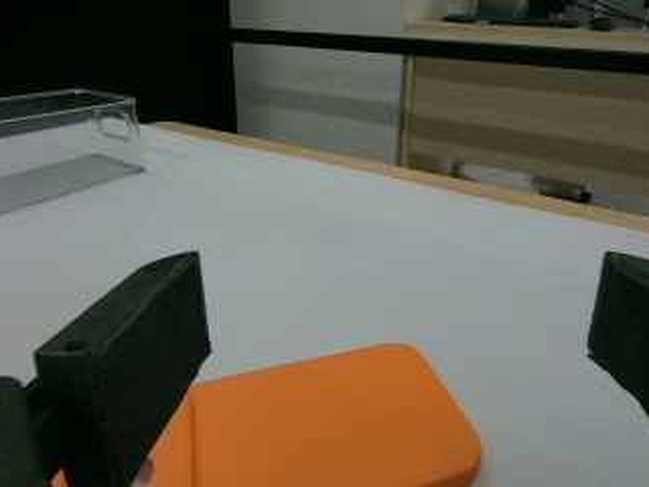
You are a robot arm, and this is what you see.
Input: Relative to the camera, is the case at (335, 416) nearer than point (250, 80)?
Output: Yes.
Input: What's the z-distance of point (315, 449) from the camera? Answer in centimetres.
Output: 17.0 centimetres.
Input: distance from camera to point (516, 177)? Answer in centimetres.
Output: 191.8 centimetres.
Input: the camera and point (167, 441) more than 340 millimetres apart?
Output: No.
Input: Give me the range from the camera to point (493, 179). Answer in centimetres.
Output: 192.8 centimetres.
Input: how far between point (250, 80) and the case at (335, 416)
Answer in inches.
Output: 71.6 inches.
